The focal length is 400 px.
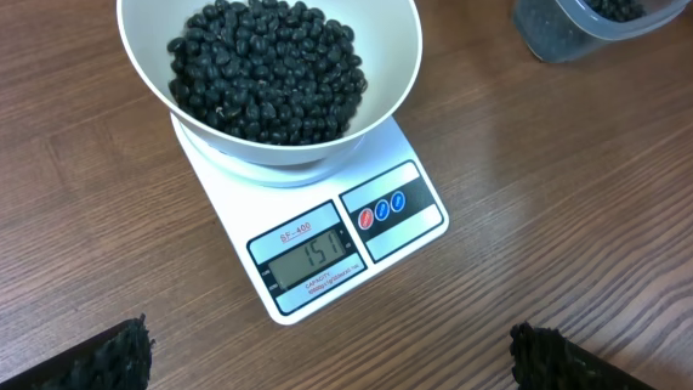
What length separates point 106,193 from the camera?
0.266m

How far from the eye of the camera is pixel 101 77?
0.953ft

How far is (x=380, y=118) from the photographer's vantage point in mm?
216

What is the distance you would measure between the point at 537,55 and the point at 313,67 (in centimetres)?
24.8

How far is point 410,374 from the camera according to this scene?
0.277 metres

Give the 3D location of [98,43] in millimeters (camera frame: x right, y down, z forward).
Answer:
(-189, -116, 298)

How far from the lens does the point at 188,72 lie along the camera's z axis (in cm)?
24.4

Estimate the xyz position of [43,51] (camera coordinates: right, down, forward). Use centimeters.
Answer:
(-22.3, -10.5, 28.6)

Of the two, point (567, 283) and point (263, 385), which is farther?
point (567, 283)

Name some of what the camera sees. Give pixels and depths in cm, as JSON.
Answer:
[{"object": "round white smooth-sided bowl", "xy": [396, 46], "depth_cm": 25.8}]

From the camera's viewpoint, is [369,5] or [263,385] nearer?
[263,385]

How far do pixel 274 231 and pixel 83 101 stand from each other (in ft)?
0.560

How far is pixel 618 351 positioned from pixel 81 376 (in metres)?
0.384

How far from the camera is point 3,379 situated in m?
0.222

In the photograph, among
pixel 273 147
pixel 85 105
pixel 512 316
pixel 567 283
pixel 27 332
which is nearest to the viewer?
pixel 273 147

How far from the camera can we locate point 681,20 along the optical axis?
1.562 ft

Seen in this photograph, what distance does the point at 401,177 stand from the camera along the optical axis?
0.298 metres

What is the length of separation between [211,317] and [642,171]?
0.416 metres
